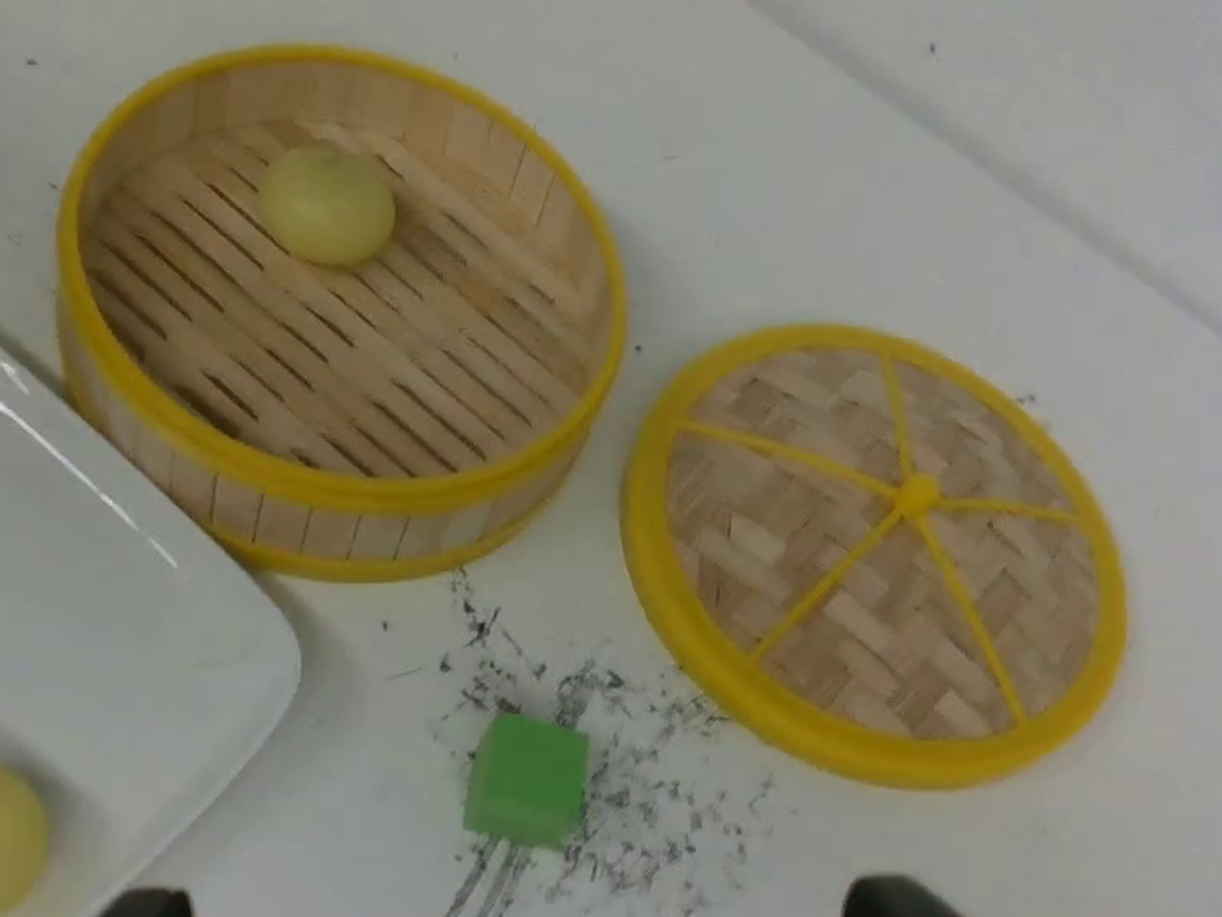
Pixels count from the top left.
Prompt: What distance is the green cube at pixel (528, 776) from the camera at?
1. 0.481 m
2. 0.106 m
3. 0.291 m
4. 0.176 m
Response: 1. 0.481 m

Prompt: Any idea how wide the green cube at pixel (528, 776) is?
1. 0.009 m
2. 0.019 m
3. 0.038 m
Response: 3. 0.038 m

